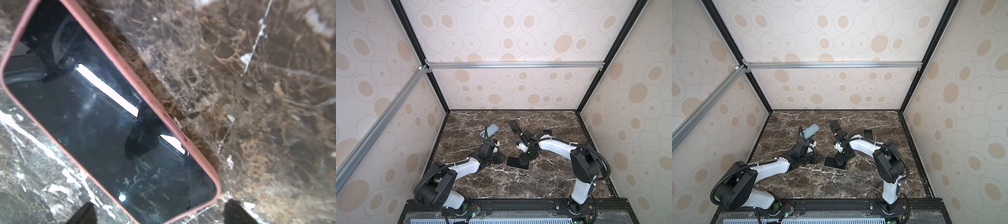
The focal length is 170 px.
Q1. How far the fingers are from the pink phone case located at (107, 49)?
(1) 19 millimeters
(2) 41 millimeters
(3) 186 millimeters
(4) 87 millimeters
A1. (4) 87 millimeters

